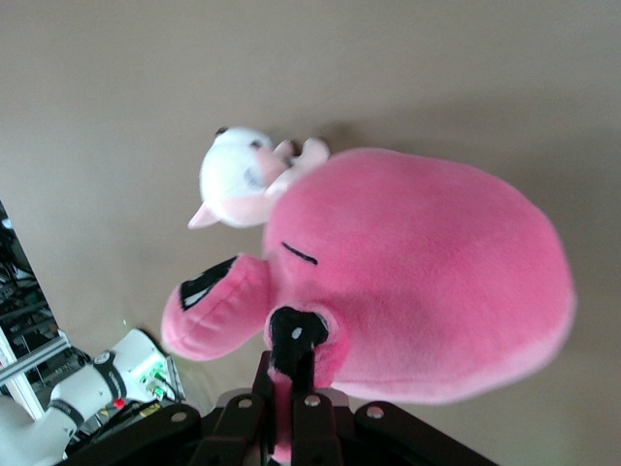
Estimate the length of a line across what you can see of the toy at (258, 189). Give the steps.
True span ≈ 10.3 cm
Endpoints: (253, 225), (266, 136)
Span in the image = √((266 - 253)² + (225 - 136)²) = 90 px
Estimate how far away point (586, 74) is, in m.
0.333
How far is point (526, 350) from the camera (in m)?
0.178
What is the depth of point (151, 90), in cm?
65.4
